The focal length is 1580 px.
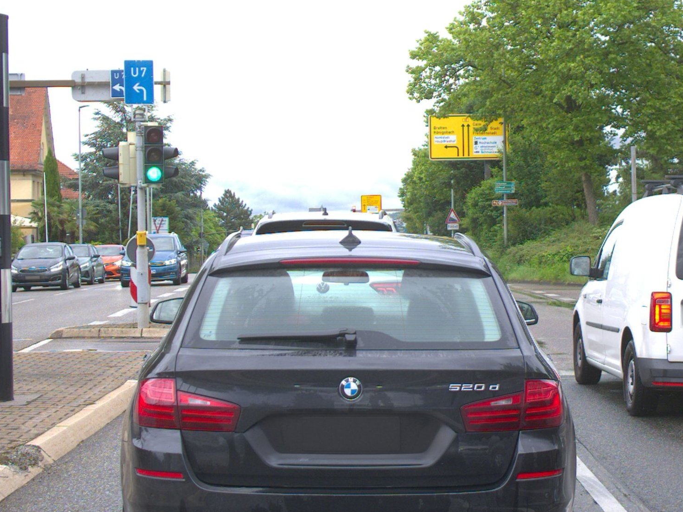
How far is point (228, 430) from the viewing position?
5.69 meters

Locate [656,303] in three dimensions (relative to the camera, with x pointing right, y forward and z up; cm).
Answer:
(245, 1225, -36)

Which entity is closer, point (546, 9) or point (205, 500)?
point (205, 500)

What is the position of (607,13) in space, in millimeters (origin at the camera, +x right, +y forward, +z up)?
(8703, 51574, 7877)

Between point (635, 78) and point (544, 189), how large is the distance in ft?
39.8

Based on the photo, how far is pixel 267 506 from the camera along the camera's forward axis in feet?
18.2

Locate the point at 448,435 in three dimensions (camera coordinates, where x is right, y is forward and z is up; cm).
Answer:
(38, 568, -64)

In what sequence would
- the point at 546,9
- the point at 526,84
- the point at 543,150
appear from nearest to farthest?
the point at 546,9 → the point at 526,84 → the point at 543,150

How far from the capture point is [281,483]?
5.64 metres

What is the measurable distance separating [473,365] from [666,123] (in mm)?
49253

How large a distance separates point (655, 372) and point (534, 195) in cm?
5349

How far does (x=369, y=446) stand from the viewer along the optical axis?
563 cm

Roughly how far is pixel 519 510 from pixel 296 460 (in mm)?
827

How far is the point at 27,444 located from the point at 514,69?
164 feet

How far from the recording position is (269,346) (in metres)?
6.54

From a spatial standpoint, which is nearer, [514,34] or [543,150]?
[514,34]

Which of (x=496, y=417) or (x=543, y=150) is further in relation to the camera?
(x=543, y=150)

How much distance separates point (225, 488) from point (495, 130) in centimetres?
6521

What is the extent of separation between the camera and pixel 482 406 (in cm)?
566

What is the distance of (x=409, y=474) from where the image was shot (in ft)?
18.3

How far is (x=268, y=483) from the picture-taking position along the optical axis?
560 centimetres

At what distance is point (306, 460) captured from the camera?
5714mm

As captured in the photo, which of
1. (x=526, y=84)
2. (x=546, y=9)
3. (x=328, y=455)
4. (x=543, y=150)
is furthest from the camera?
(x=543, y=150)
